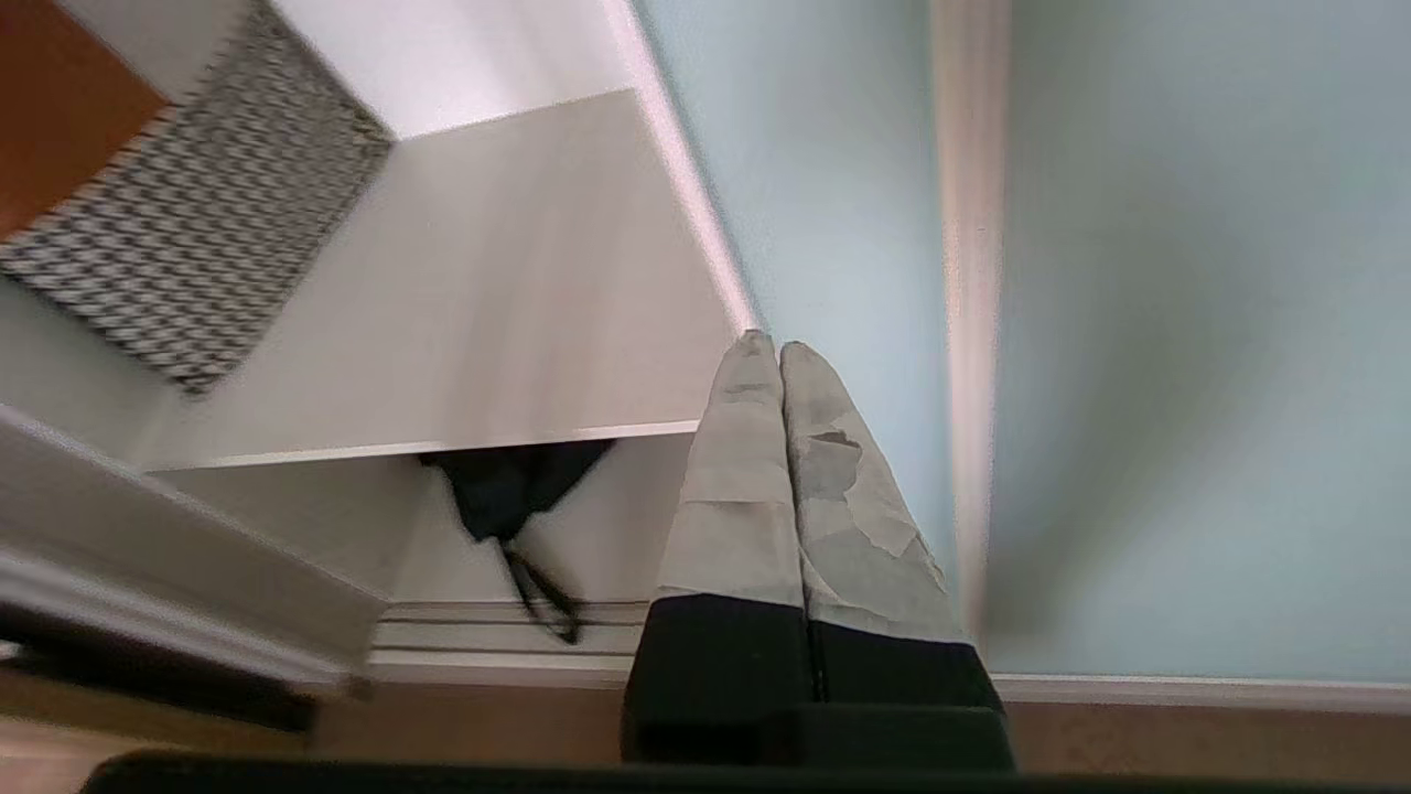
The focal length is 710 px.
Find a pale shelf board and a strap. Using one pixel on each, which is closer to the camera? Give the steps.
Pale shelf board: pixel (502, 321), depth ≈ 70.4 cm
Strap: pixel (560, 621), depth ≈ 101.0 cm
Comparison: 70.4 < 101.0
Answer: pale shelf board
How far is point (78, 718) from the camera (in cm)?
80.8
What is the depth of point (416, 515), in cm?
116.2
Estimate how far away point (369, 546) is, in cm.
106.5
